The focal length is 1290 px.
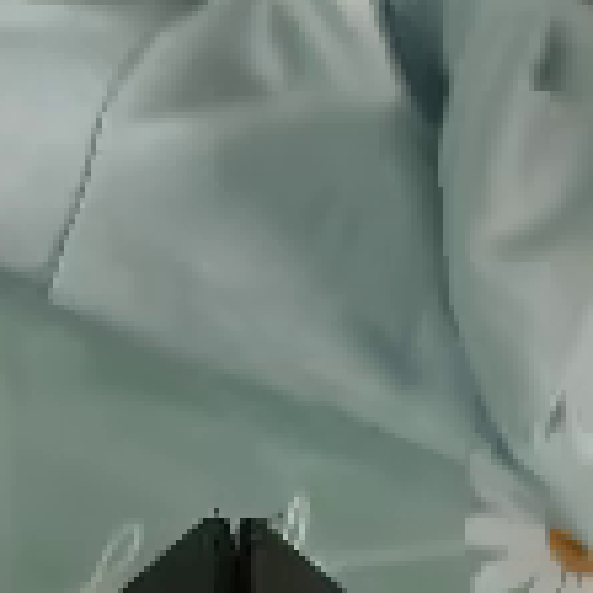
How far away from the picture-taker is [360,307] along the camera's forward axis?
0.465 metres

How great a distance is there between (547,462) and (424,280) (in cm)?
8.6

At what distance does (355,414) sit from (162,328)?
7.9cm

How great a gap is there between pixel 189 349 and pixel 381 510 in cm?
9.2

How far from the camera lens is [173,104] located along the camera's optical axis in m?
0.441

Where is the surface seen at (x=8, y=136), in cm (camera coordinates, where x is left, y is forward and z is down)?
(9.1, 40.7, -5.1)

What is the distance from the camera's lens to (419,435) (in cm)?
46.9

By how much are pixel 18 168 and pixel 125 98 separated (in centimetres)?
4.7

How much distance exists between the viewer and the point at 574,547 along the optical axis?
49.9 cm

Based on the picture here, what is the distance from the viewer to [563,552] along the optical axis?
0.495 meters

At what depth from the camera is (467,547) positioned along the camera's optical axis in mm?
471

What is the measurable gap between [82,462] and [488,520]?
6.42 inches

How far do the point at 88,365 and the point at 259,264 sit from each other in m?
0.075

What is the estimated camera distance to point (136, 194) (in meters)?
0.427

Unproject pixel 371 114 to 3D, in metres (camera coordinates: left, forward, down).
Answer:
(-0.028, 0.483, -0.067)

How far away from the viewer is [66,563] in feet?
1.281

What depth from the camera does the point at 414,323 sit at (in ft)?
1.563

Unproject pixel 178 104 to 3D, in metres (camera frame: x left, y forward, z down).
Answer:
(0.040, 0.442, -0.066)
